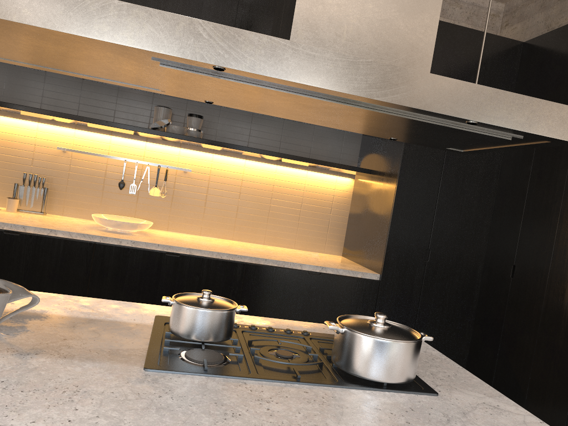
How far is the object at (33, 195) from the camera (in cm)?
420.1
